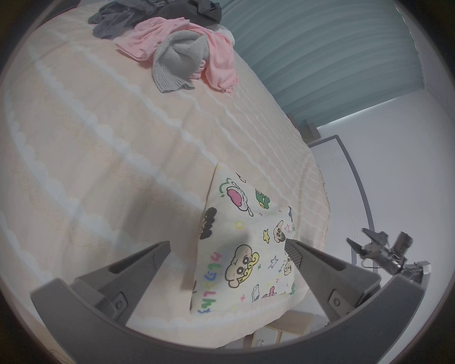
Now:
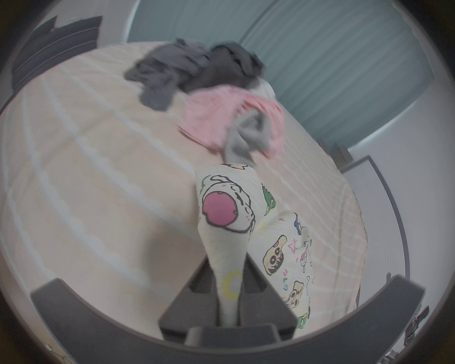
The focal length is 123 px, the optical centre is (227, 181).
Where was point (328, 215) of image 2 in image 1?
[286, 171]
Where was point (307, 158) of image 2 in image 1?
[268, 116]
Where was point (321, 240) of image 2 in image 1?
[276, 189]
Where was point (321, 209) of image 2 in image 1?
[278, 162]
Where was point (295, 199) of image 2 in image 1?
[242, 135]
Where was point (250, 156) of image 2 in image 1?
[189, 79]
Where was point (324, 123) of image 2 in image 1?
[296, 97]
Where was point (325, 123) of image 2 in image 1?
[297, 98]
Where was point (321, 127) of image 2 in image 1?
[292, 102]
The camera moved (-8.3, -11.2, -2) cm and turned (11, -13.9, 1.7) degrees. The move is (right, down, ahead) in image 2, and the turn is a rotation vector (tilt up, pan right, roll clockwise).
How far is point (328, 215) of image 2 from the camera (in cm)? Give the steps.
Same point in image 1: (286, 171)
Lens distortion: too large to triangulate
Estimated depth: about 42.8 cm
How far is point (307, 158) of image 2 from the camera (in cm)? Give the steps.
Same point in image 1: (268, 116)
Lens distortion: too large to triangulate
Estimated depth: about 55.8 cm
